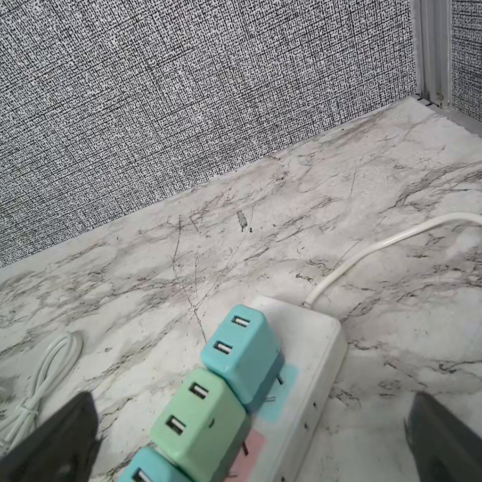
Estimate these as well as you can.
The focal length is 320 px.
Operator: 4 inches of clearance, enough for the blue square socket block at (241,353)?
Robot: Yes.
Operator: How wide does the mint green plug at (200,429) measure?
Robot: 1.9 inches.
